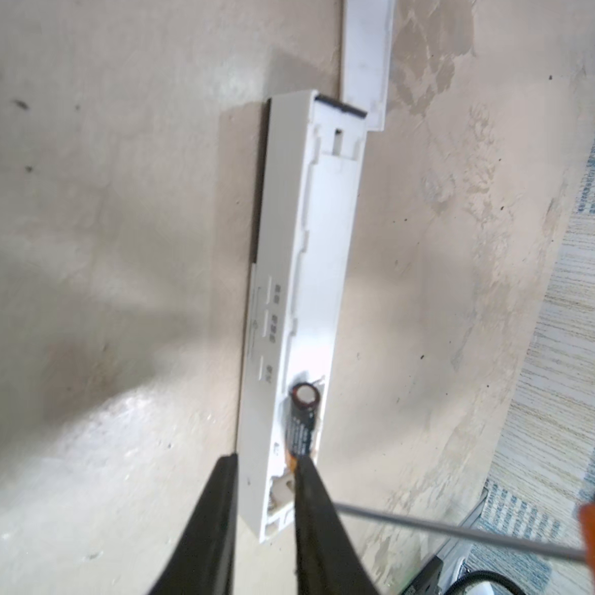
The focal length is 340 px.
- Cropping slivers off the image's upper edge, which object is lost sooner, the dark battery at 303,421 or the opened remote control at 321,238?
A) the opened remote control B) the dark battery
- A
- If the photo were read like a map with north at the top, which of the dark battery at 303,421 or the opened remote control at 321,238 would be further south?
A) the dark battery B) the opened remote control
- A
